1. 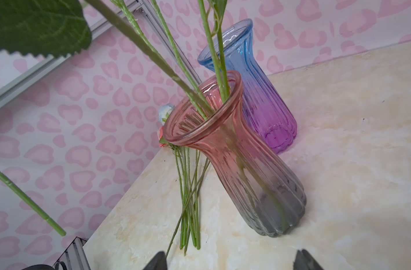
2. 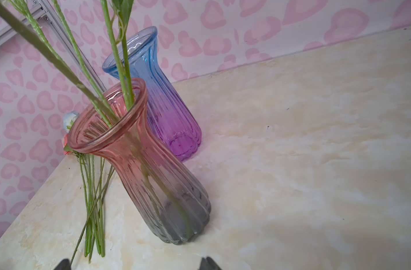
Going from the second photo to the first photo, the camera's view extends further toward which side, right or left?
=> left
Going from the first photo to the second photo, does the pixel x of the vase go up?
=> no
